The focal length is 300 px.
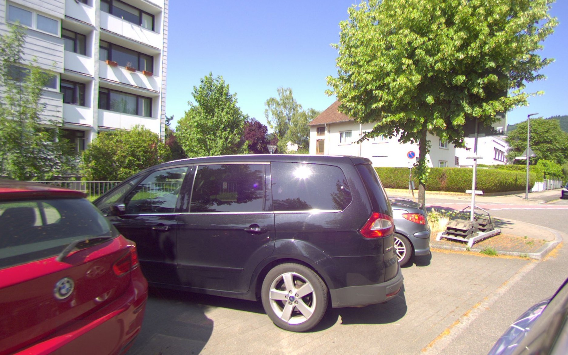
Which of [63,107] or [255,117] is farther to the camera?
[255,117]

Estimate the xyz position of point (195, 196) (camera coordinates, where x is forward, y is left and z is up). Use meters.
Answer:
(3.32, 0.98, -0.20)

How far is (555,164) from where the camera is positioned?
42630 mm

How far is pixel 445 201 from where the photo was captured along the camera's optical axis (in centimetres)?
1659

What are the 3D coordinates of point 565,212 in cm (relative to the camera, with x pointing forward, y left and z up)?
(1315, -1198, -143)

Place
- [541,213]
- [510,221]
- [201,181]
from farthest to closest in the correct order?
[541,213] > [510,221] > [201,181]

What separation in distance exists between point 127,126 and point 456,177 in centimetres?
2175

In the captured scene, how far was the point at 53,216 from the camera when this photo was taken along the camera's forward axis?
200 cm

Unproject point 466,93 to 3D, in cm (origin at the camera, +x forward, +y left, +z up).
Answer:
(697, -415, 184)

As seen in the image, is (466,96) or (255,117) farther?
(255,117)

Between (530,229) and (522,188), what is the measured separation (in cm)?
2389

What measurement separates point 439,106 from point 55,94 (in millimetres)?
17415

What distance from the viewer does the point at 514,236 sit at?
7135mm

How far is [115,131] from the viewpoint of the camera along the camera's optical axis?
581 inches

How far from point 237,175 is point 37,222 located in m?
1.69

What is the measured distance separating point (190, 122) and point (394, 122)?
38.5ft

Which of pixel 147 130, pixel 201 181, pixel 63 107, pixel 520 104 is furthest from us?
pixel 147 130

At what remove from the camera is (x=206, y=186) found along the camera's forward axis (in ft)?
10.6

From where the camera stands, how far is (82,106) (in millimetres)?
16147

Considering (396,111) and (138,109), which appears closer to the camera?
(396,111)

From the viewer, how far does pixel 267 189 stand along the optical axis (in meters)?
3.09

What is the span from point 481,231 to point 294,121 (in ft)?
151

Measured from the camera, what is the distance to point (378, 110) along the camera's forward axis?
8079 millimetres
